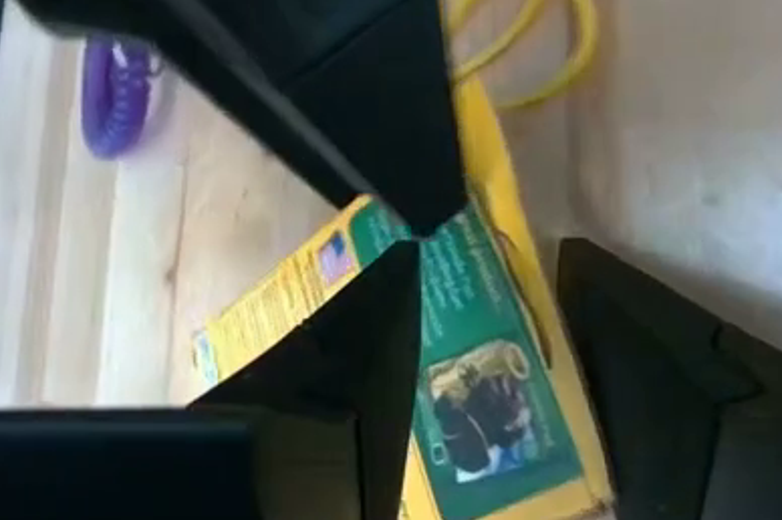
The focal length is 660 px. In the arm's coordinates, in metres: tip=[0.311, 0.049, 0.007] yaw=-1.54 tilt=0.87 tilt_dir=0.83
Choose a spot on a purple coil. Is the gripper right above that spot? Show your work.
Purple coil: pixel (127, 79)
Going straight down, the gripper lands at: (503, 279)
Error right in the image: about -0.140 m
Error up in the image: about 0.064 m
Image right, in the arm's axes = (cos(yaw), sin(yaw)) = (cos(-1.54), sin(-1.54)) = (0.031, -1.000)
Image up, in the arm's axes = (-sin(yaw), cos(yaw)) = (1.000, 0.031)
Move = error right * image right + error up * image up = -0.140 * (0.031, -1.000) + 0.064 * (1.000, 0.031) = (0.060, 0.142) m
Goal = tip + move = (0.311, 0.049) + (0.060, 0.142) = (0.371, 0.191) m
Length of the move = sqrt(0.060^2 + 0.142^2) = 0.154 m
Lined up (within 0.02 m)? 0.154 >= 0.02, so no
